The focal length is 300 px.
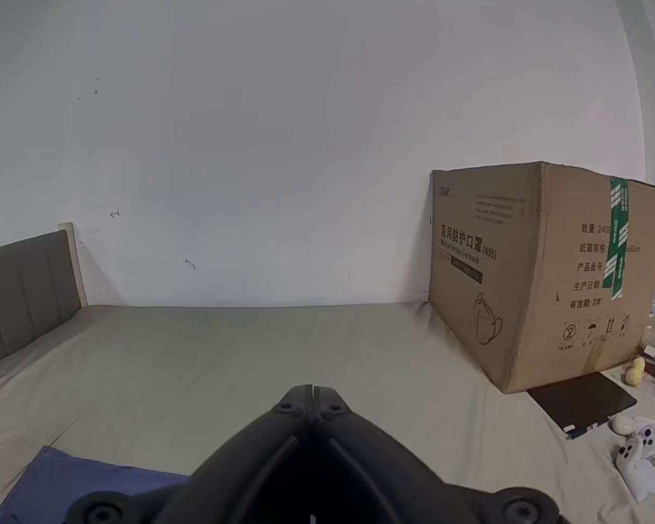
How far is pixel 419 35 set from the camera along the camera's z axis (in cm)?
91.5

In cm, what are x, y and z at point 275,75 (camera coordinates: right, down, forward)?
(-17.6, -66.8, 94.8)

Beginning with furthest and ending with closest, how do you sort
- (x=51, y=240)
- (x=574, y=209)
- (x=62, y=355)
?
(x=51, y=240)
(x=62, y=355)
(x=574, y=209)

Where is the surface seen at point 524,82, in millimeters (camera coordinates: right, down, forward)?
(831, -740, 955)

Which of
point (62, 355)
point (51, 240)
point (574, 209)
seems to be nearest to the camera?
point (574, 209)

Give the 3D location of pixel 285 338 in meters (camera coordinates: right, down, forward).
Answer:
(-0.124, 0.226, 0.869)

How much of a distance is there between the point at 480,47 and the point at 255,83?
0.898 m

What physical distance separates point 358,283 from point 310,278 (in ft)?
0.592

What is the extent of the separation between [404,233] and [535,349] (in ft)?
2.143

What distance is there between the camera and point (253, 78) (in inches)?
37.26

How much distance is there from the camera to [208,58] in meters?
0.915

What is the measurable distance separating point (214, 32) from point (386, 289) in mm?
1202

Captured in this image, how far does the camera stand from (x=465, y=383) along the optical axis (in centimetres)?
62.5

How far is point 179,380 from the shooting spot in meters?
0.635

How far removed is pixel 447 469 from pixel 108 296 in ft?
4.556

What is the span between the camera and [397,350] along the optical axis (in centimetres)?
79.1

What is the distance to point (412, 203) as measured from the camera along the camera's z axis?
1.080 metres

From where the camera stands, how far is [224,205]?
41.58 inches

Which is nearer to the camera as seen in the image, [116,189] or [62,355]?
[62,355]

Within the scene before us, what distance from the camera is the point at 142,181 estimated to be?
1016 millimetres

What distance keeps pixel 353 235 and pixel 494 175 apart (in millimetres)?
564

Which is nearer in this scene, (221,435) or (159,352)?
(221,435)
